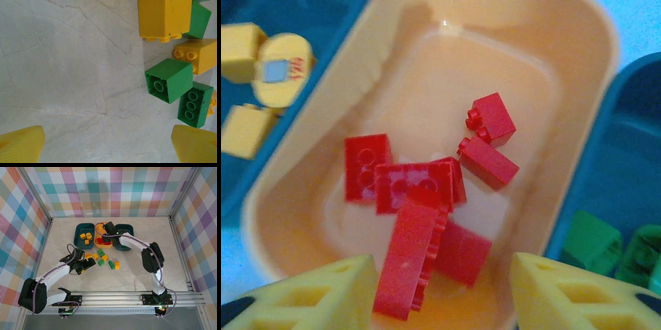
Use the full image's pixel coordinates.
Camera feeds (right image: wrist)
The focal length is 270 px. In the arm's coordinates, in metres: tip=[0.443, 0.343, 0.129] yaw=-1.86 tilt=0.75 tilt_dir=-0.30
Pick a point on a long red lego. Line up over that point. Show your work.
Long red lego: pixel (410, 258)
Where the gripper would land: (440, 258)
Error right in the picture ~ -0.016 m
Error up in the picture ~ 0.001 m
Picture right, in the arm's axes = (cos(yaw), sin(yaw)) = (cos(-1.86), sin(-1.86)) = (-0.285, -0.958)
Picture up, in the arm's axes = (-sin(yaw), cos(yaw)) = (0.958, -0.285)
Move = error right * picture right + error up * picture up = -0.016 * (-0.285, -0.958) + 0.001 * (0.958, -0.285) = (0.006, 0.015) m
New position = tip + move = (0.443, 0.343) + (0.006, 0.015) = (0.449, 0.358) m
Distance to move = sqrt(0.006**2 + 0.015**2) = 0.016 m
Lined up before the move (within 0.02 m)? 0.016 < 0.02, so yes
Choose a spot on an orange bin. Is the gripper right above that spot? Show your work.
Orange bin: pixel (448, 76)
Where the gripper would land: (440, 258)
Error right in the picture ~ 0.009 m
Error up in the picture ~ 0.147 m
Picture right, in the arm's axes = (cos(yaw), sin(yaw)) = (cos(-1.86), sin(-1.86)) = (-0.285, -0.958)
Picture up, in the arm's axes = (-sin(yaw), cos(yaw)) = (0.958, -0.285)
Move = error right * picture right + error up * picture up = 0.009 * (-0.285, -0.958) + 0.147 * (0.958, -0.285) = (0.138, -0.051) m
New position = tip + move = (0.443, 0.343) + (0.138, -0.051) = (0.581, 0.292) m
Distance to move = sqrt(0.138**2 + (-0.051)**2) = 0.147 m
Lined up (within 0.02 m)? 0.147 >= 0.02, so no
